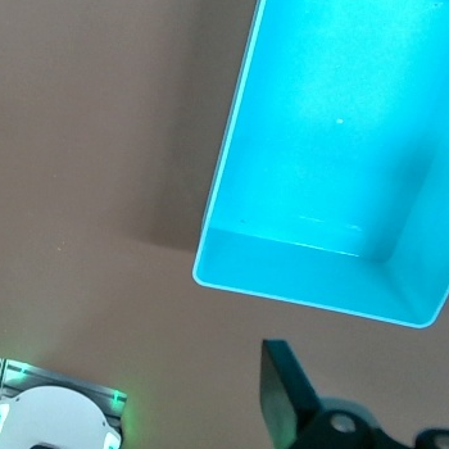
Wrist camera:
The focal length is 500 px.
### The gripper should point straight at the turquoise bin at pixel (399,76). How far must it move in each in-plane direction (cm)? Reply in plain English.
25.9 cm to the right and 11.3 cm up should do it.

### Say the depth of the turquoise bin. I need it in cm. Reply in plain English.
49.2 cm or so.

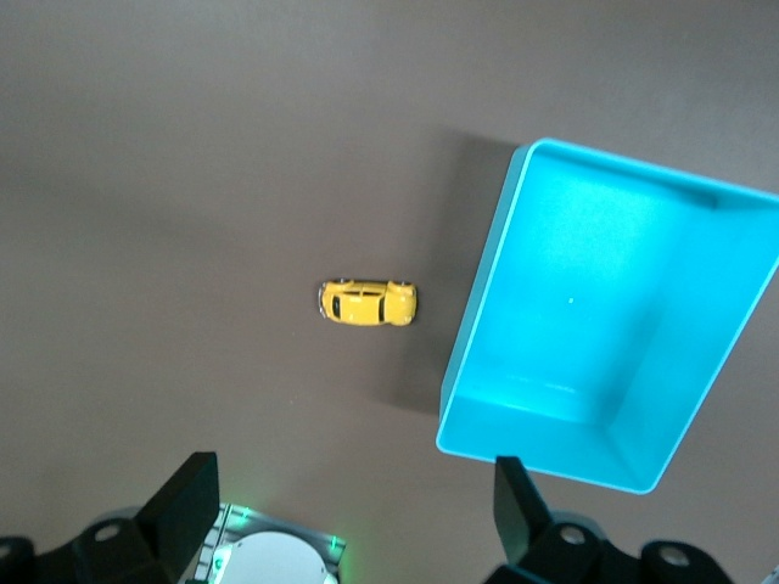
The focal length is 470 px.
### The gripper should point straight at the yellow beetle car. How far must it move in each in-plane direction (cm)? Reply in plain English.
2.1 cm to the left and 0.8 cm up should do it.

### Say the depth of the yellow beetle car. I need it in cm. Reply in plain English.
51.7 cm or so.

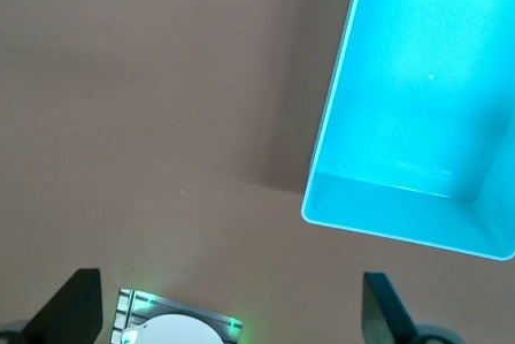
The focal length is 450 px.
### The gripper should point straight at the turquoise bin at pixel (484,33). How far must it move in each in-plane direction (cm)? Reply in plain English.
25.9 cm to the right and 11.6 cm up should do it.

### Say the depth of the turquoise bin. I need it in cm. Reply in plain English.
49.6 cm or so.

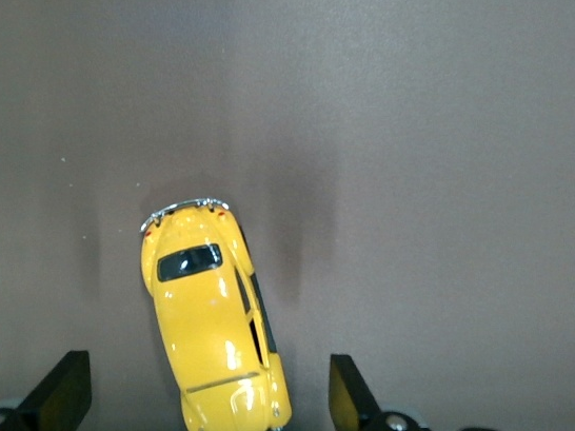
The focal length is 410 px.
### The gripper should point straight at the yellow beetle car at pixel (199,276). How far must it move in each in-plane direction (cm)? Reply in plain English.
0.5 cm to the left and 3.5 cm up should do it.

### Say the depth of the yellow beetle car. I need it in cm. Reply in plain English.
16.2 cm or so.

